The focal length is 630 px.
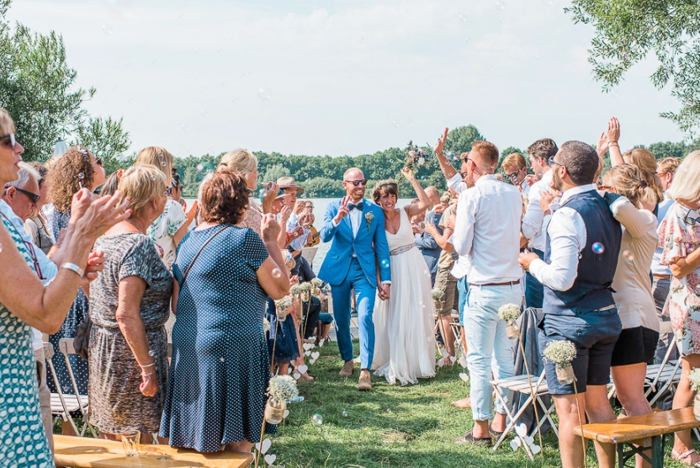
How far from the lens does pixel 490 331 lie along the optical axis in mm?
4879

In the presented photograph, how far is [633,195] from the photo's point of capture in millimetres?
3930

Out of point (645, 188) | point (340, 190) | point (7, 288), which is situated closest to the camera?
point (7, 288)

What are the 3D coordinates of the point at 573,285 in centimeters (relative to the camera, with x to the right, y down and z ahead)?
(123, 29, 346)

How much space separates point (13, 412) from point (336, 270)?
16.2 ft

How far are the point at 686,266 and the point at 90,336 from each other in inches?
145

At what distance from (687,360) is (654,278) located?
1.41 m

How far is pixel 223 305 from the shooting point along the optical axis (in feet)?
10.4

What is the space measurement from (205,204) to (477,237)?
97.2 inches

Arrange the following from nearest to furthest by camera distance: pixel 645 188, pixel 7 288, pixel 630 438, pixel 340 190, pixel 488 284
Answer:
pixel 7 288
pixel 630 438
pixel 645 188
pixel 488 284
pixel 340 190

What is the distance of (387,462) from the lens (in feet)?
14.5

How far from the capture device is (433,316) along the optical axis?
7409 mm

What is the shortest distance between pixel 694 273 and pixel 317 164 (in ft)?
15.8

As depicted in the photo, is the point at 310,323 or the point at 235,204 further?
the point at 310,323

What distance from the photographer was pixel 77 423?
191 inches

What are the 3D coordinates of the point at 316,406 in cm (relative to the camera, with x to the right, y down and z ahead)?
(-31, 159, 584)

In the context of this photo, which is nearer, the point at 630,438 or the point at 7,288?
the point at 7,288

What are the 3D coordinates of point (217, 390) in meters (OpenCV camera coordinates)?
(-0.66, 0.78, 3.13)

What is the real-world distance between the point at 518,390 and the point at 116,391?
8.92ft

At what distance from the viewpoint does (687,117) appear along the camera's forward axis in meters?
12.8

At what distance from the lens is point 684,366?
4.24m

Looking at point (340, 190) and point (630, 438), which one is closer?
point (630, 438)

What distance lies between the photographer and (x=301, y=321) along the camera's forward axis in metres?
7.53
